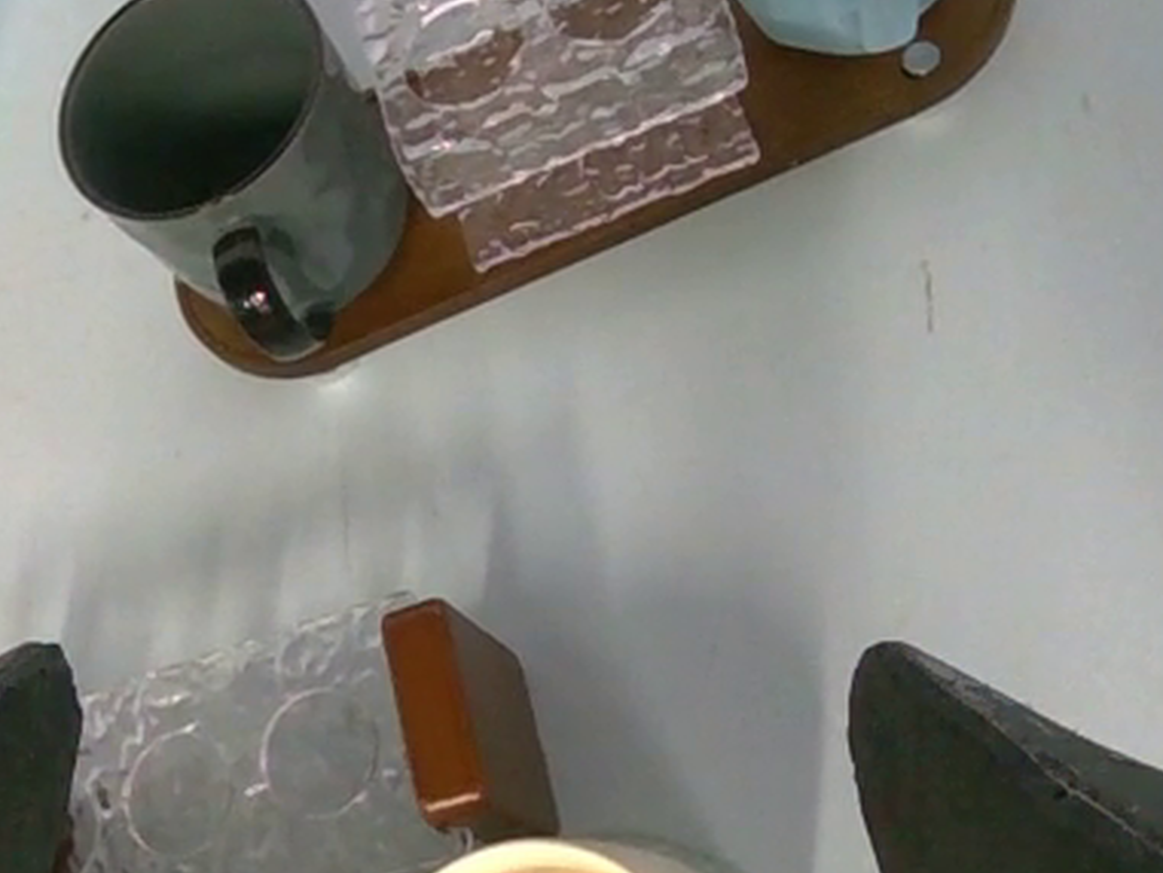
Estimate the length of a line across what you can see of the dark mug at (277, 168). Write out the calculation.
True size: about 11.6 cm
Edges: (109, 22), (385, 262)
Apparent size = sqrt((385 - 109)^2 + (262 - 22)^2) = 366 px
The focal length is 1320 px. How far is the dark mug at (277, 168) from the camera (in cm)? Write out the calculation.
Distance = focal length * true size / apparent size = 1320 * 11.6 / 366 = 41.8 cm
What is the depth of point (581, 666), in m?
0.414
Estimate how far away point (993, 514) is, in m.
0.387
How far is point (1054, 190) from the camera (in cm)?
41.2
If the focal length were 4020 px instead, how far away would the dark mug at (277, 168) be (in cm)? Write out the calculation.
Distance = focal length * true size / apparent size = 4020 * 11.6 / 366 = 127.4 cm
